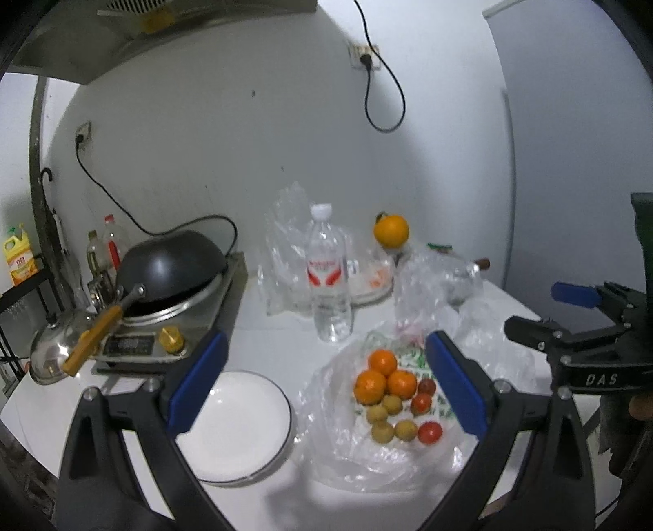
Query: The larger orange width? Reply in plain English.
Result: Around 4 in, I'd say.
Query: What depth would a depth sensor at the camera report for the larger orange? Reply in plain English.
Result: Roughly 25 in from the viewpoint.
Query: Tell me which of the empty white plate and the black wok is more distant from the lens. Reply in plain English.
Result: The black wok, by depth.
